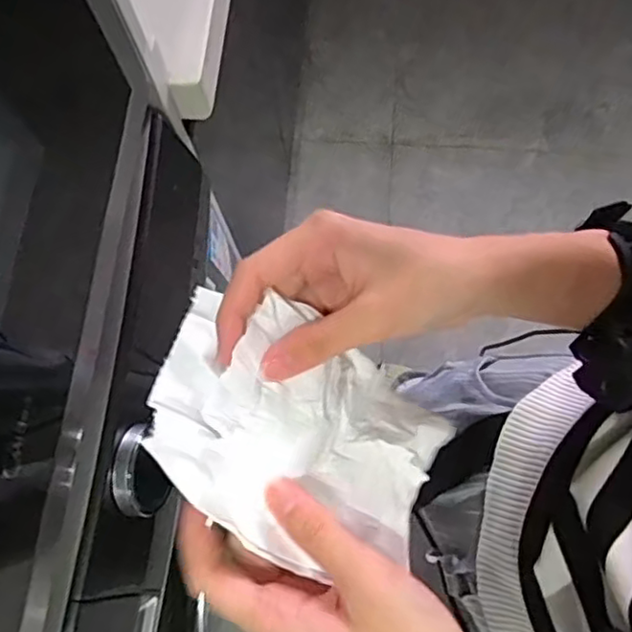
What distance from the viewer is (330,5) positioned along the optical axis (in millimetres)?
1616

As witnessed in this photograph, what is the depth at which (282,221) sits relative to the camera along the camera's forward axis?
140.1 cm

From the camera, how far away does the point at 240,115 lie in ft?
4.583

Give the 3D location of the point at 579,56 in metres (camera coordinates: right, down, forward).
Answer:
(0.656, -0.647, 1.610)

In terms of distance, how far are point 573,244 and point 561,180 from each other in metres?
1.175

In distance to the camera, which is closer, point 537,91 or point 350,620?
point 350,620

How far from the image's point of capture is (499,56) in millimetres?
1604

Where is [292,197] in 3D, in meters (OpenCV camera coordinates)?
(-0.051, -0.258, 1.413)

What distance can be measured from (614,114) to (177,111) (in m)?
1.285

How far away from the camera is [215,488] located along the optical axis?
249 millimetres

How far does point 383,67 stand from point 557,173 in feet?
1.668

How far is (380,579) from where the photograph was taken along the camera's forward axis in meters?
0.234

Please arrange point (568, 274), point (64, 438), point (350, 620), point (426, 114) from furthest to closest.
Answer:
point (426, 114) > point (64, 438) > point (568, 274) > point (350, 620)

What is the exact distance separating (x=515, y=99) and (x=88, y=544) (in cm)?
143.3

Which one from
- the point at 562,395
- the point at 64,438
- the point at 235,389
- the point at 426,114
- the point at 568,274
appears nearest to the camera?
the point at 235,389

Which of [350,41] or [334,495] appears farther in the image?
[350,41]

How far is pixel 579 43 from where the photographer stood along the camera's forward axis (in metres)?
1.610

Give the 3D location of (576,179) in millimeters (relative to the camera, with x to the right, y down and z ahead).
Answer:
(559, -292, 1387)

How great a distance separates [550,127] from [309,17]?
0.629 m

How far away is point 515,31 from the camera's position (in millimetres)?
1627

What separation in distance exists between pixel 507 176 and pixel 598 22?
0.556 m

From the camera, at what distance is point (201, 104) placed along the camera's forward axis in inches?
23.03

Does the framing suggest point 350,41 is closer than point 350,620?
No
